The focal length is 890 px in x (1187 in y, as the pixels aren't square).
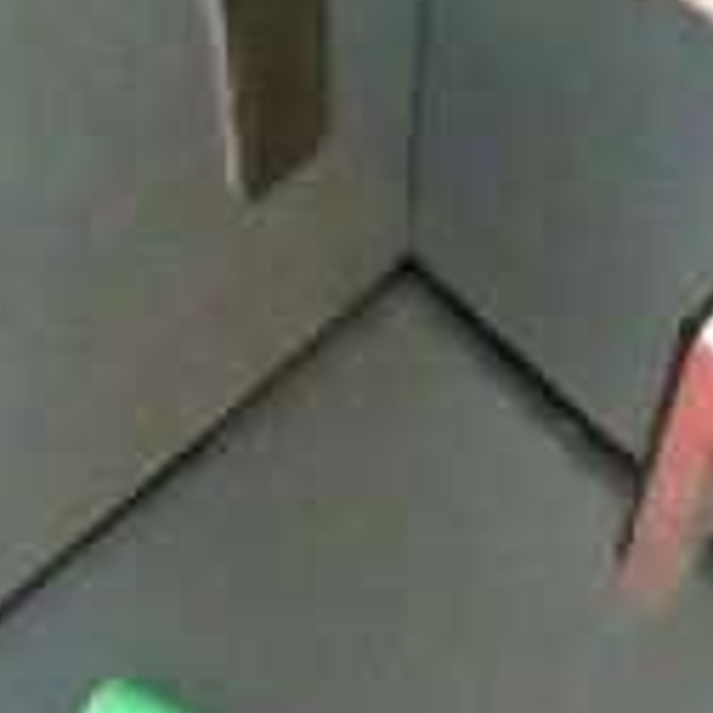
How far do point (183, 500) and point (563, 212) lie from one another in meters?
0.182

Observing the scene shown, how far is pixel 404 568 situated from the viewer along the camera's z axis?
337 millimetres

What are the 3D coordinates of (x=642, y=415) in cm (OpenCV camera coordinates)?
(11.5, 1.8, 35.2)

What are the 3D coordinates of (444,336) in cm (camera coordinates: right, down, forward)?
(4.0, -0.6, 40.4)

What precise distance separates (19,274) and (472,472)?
182 millimetres

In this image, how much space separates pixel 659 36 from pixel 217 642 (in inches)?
9.86

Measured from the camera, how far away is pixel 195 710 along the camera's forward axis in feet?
1.004

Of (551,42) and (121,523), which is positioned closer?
(121,523)

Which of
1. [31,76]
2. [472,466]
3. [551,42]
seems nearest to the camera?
[31,76]

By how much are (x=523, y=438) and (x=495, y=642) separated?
0.076 meters

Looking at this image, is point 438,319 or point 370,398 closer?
point 370,398

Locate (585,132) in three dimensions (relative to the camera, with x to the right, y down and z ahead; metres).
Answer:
(0.096, -0.069, 0.379)

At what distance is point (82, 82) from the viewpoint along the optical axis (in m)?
0.347

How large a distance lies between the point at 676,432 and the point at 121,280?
0.885 ft

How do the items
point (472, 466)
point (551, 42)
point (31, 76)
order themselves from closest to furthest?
1. point (31, 76)
2. point (472, 466)
3. point (551, 42)

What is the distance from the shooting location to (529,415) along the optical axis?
1.237 feet

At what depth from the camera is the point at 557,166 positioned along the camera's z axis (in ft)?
1.260

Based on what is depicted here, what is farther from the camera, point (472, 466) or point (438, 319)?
point (438, 319)

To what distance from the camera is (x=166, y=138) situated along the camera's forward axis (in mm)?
362

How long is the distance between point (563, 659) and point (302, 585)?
9.9cm

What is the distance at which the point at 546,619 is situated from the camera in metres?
0.323

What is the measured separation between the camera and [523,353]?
1.257 ft

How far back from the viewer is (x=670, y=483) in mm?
123
